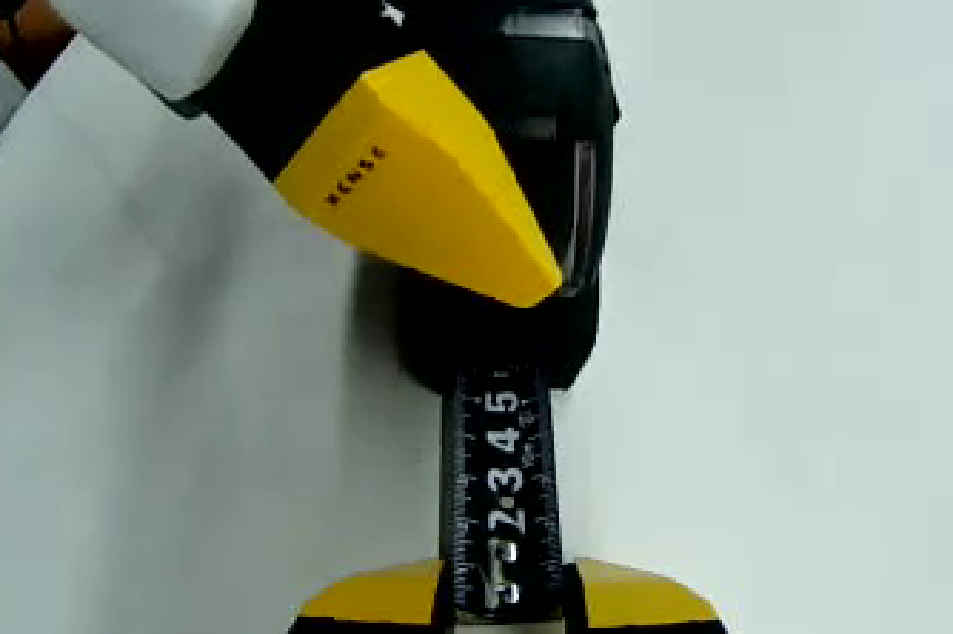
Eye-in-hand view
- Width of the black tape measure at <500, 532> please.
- 2.4 cm
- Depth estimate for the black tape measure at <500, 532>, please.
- 11.4 cm
